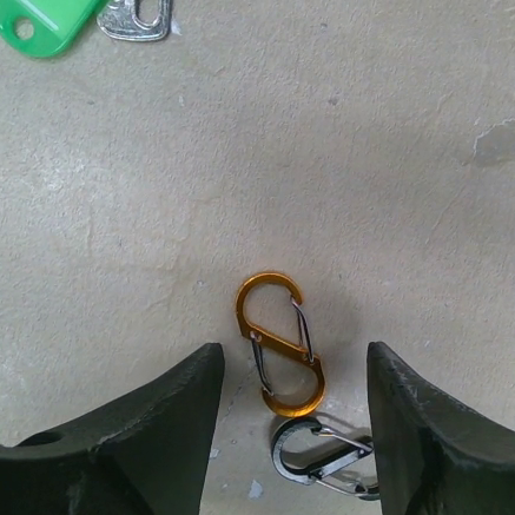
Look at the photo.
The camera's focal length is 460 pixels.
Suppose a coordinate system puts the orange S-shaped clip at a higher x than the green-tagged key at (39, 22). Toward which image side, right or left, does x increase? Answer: right
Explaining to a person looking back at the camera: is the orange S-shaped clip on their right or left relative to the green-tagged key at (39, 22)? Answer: left
